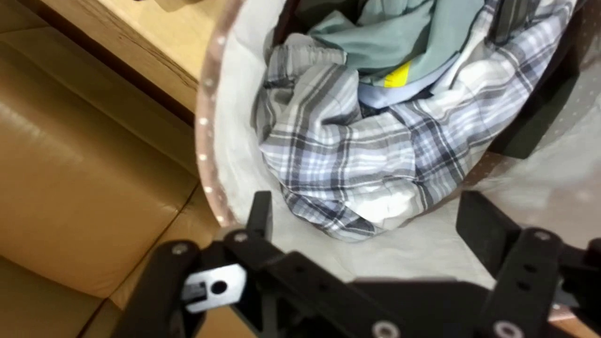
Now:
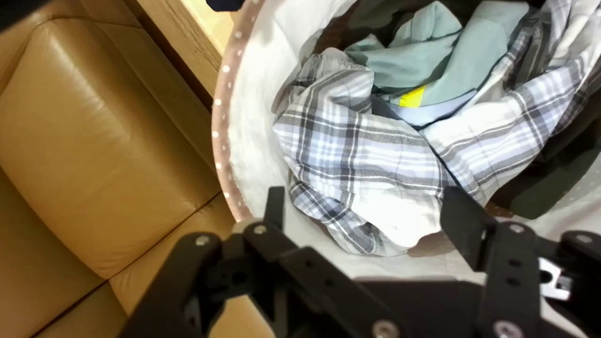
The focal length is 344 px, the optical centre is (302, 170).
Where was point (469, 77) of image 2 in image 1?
[451, 42]
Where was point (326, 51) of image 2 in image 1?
[290, 39]
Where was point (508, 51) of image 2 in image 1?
[485, 4]
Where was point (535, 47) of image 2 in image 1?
out of view
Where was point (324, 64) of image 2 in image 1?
[292, 56]
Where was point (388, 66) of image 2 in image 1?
[363, 46]
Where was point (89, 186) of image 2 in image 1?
[55, 217]
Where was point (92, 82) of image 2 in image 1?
[16, 108]
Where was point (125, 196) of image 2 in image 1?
[99, 218]
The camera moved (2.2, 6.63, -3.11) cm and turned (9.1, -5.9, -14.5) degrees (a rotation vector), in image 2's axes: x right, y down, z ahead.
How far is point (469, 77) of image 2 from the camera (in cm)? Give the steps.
In image 1: (451, 42)
Lens distortion: small
Corrected for the turn = (451, 42) rotated by (-9.1, 5.9, 14.5) degrees = (510, 141)
Shift in y = 141 - 77 = 64 px
Pixels from centre = 141 - 170 = -29 px
Depth = (focal length × move down - pixels from centre × move ahead) / shift = (344 × 6.63 - (-29) × (-3.11)) / 64 = (2280.72 - 90.19) / 64 = 2190.53 / 64 = 34.2 cm
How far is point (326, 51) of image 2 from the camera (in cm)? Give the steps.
In image 1: (290, 39)
Lens distortion: small
Corrected for the turn = (290, 39) rotated by (-9.1, 5.9, 14.5) degrees = (350, 103)
Shift in y = 103 - 51 = 52 px
Pixels from centre = 103 - 170 = -67 px
Depth = (focal length × move down - pixels from centre × move ahead) / shift = (344 × 6.63 - (-67) × (-3.11)) / 52 = (2280.72 - 208.37) / 52 = 2072.35 / 52 = 39.9 cm
